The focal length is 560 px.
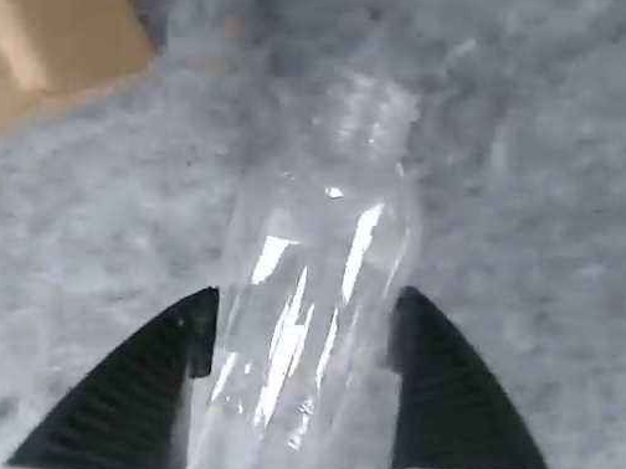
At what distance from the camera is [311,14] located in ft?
0.43

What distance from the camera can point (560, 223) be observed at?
5.81 inches

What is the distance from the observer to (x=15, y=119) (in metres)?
0.14

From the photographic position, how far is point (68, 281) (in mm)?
156

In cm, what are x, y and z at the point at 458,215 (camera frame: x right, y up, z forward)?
(3.8, 0.5, 14.7)

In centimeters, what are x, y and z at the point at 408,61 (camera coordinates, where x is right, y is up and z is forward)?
(2.3, 4.2, 13.4)

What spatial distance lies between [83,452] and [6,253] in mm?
91

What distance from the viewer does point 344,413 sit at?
15.9 centimetres

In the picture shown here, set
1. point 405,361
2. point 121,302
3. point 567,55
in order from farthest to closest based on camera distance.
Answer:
point 121,302
point 567,55
point 405,361

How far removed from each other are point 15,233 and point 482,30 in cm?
13.1

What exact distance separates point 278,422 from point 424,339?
0.206ft

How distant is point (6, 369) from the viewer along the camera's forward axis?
0.17m

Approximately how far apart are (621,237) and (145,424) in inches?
4.92

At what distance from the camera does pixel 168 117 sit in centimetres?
14.0

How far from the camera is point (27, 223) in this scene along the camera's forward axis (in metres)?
0.15

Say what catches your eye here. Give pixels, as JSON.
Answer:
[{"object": "uncapped clear bottle", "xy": [316, 254]}]

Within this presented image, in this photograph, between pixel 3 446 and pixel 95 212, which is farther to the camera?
pixel 3 446

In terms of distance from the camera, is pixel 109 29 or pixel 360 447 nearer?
pixel 109 29
